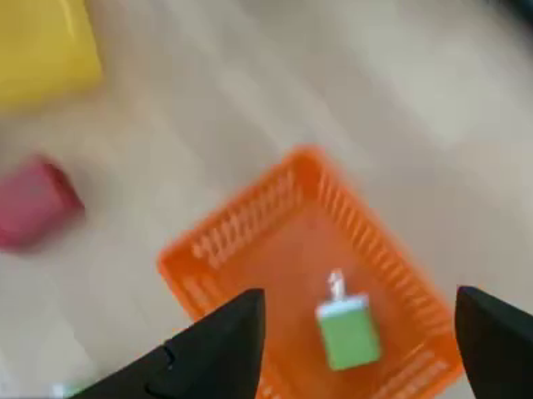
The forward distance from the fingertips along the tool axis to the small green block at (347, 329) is 12.8 centimetres.
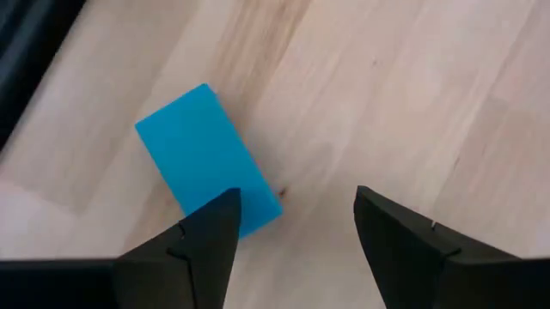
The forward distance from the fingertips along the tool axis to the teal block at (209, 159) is 0.8 centimetres.
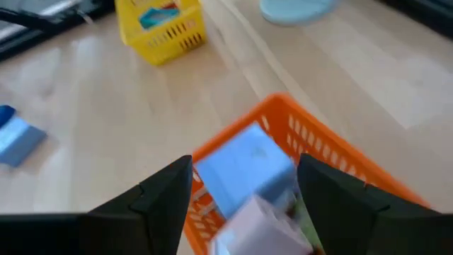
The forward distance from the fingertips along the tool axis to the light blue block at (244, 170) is 3.3 centimetres.
